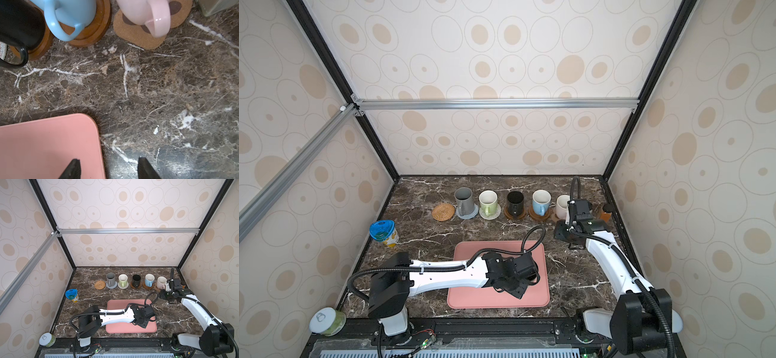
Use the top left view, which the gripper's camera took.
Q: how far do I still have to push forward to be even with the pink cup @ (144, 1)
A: 9.2 centimetres.
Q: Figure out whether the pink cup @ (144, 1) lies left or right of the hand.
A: Right.
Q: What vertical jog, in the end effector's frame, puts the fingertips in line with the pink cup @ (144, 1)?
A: Up by 10.7 centimetres.
